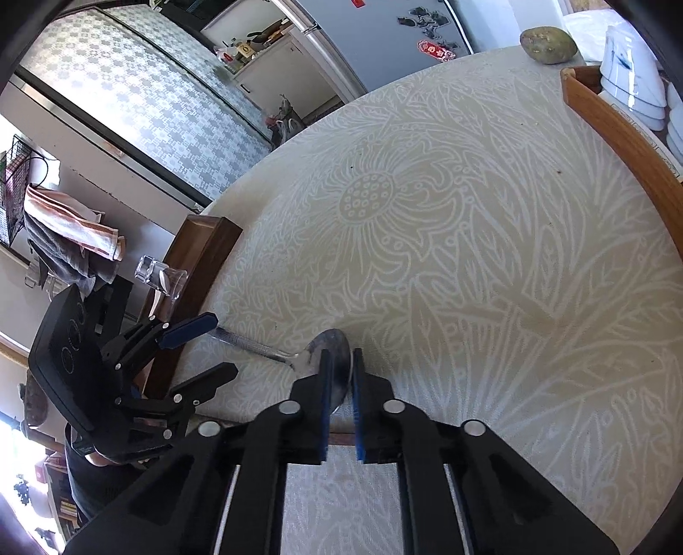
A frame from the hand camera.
What depth does the camera see pixel <502, 434> at (centimetres)?
Answer:
7.9
Does pixel <351, 121> or pixel <207, 405> sit farther from the camera?
Answer:
pixel <351, 121>
which is deeper pixel <348, 117> or pixel <430, 85>
Answer:
pixel <348, 117>
Depth estimate for pixel <294, 187>, please. (in centimetres)
Answer:
24.7
Checking: how far is pixel <475, 385> from my camera right now (centimetres)?
Answer:
9.5
Distance, pixel <430, 85> to pixel <294, 187> (centimetres)?
Answer:
18.5
Estimate how far pixel <351, 121> lies from pixel <502, 434> in the physical scene. (in centimetres)
Answer:
30.1
